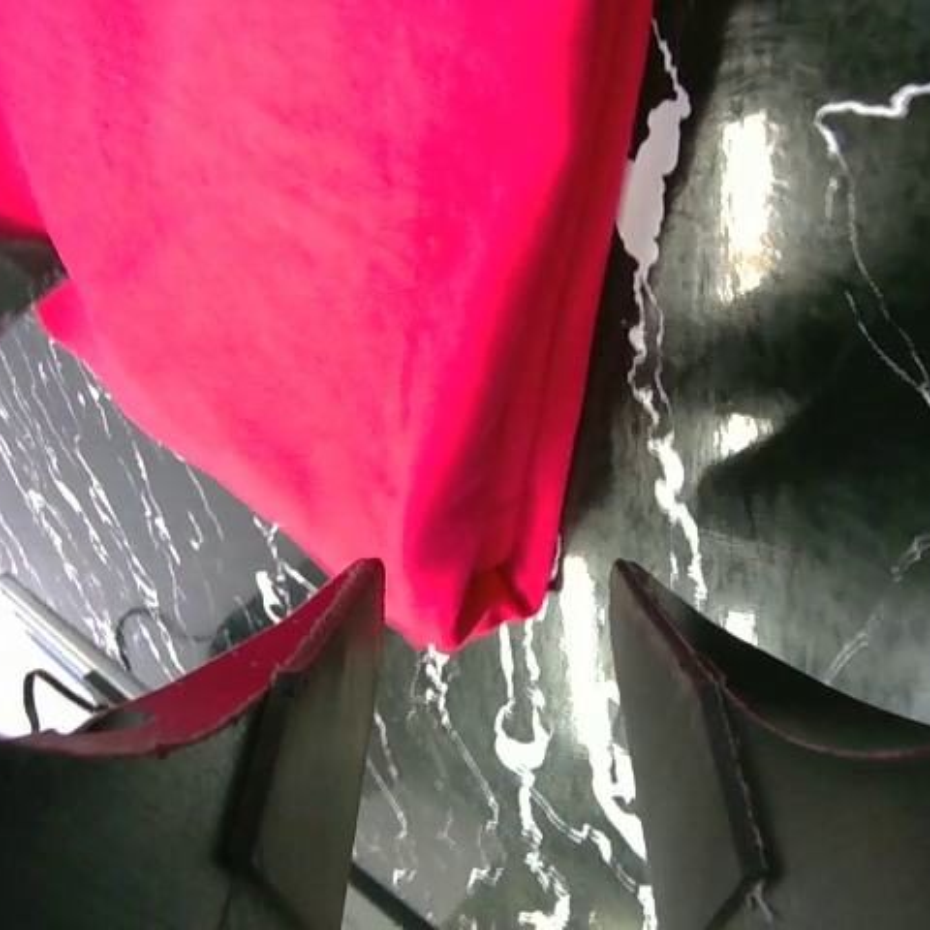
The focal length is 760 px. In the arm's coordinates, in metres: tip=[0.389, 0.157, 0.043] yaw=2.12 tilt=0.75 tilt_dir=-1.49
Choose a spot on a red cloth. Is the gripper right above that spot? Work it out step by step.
Red cloth: at (326, 214)
Going straight down, the gripper lands at: (592, 496)
Offset right in the picture: about -0.047 m
Offset up in the picture: about 0.061 m
Picture right, in the arm's axes = (cos(yaw), sin(yaw)) = (cos(2.12), sin(2.12)) = (-0.522, 0.853)
Picture up, in the arm's axes = (-sin(yaw), cos(yaw)) = (-0.853, -0.522)
Move = offset right * picture right + offset up * picture up = -0.047 * (-0.522, 0.853) + 0.061 * (-0.853, -0.522) = (-0.027, -0.072) m
Goal = tip + move = (0.389, 0.157) + (-0.027, -0.072) = (0.362, 0.085) m
Length of the move = sqrt((-0.027)^2 + (-0.072)^2) = 0.077 m
Lined up (within 0.02 m)? 0.077 >= 0.02, so no
